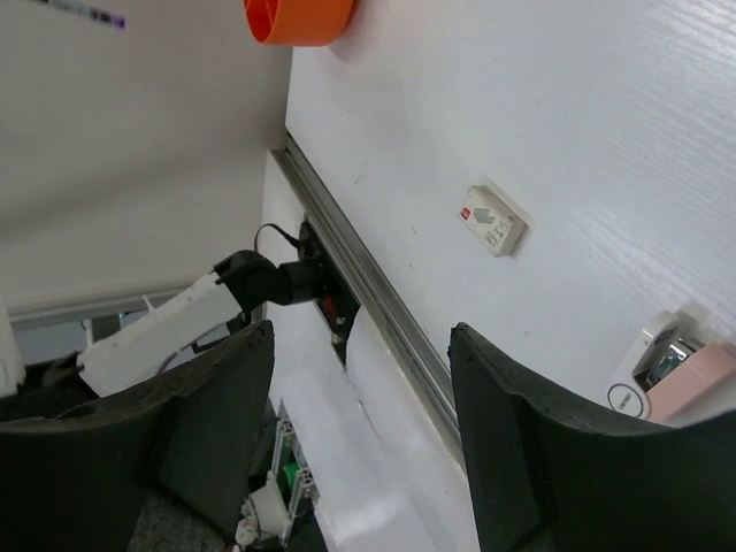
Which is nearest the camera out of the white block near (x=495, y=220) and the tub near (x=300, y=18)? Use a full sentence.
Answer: Comparing the white block near (x=495, y=220) and the tub near (x=300, y=18), the smaller distance from the camera belongs to the white block.
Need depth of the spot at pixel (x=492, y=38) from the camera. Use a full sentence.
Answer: Seen from the camera, the spot at pixel (x=492, y=38) lies at a depth of 333 mm.
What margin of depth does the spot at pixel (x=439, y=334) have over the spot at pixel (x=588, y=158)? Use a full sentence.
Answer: The depth of the spot at pixel (x=439, y=334) minus the depth of the spot at pixel (x=588, y=158) comes out to 169 mm.
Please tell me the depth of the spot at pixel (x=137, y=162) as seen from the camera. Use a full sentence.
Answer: Relative to the camera, the spot at pixel (x=137, y=162) sits at a depth of 735 mm.
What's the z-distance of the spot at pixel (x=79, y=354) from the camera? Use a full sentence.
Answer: The spot at pixel (x=79, y=354) appears at a camera distance of 535 mm.
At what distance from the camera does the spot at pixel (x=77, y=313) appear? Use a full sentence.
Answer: As far as I can tell, the spot at pixel (x=77, y=313) is 851 mm from the camera.
